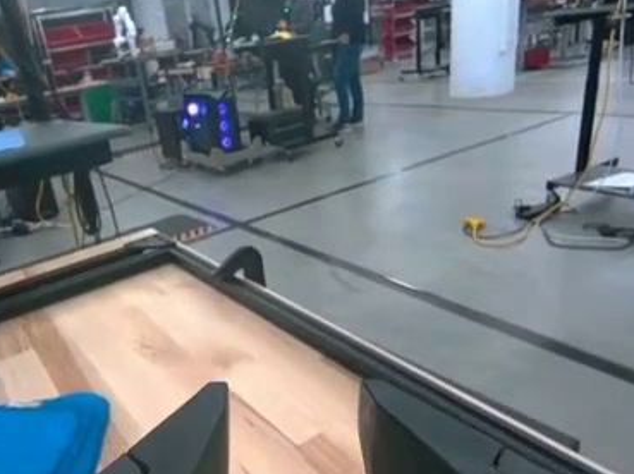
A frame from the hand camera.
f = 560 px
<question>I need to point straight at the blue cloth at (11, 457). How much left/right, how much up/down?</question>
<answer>left: 19.4 cm / down: 21.5 cm</answer>
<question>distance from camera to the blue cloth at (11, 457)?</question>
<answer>~44.5 cm</answer>
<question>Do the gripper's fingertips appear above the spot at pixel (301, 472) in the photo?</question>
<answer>yes</answer>
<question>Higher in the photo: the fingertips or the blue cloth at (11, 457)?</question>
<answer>the fingertips</answer>
